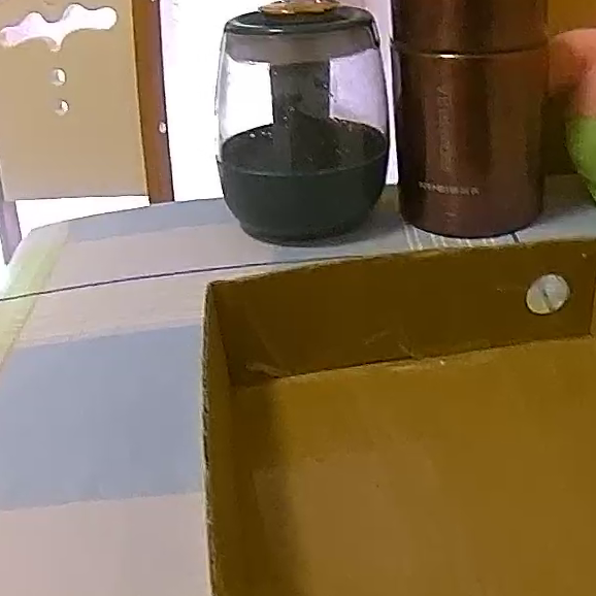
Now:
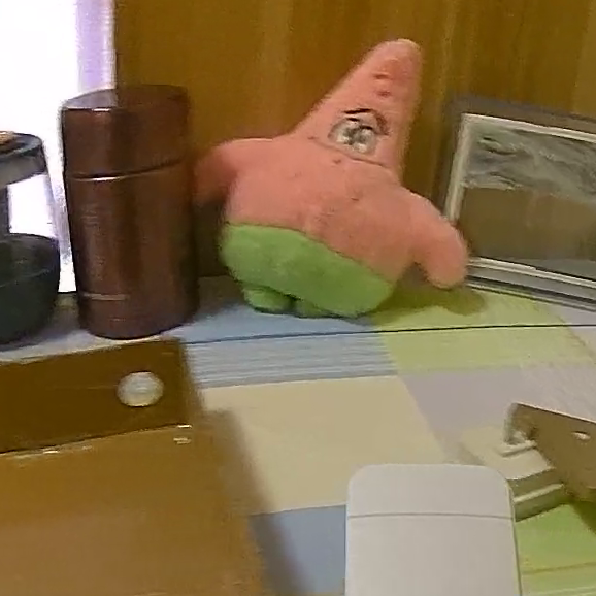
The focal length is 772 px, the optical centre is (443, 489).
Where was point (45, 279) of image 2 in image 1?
[373, 169]
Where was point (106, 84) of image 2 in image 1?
out of view
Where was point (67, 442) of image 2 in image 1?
[456, 352]
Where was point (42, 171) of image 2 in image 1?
[373, 46]
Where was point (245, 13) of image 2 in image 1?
out of view
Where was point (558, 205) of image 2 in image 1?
out of view
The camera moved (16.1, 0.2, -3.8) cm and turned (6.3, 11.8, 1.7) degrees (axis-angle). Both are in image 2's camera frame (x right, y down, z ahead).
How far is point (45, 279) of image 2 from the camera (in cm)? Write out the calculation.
Same point in image 1: (373, 169)
Lens distortion: too large to triangulate
Estimated depth ≈ 55.3 cm
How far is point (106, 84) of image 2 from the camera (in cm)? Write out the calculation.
Same point in image 1: out of view, so can't triangulate
Estimated depth ≈ 54.7 cm
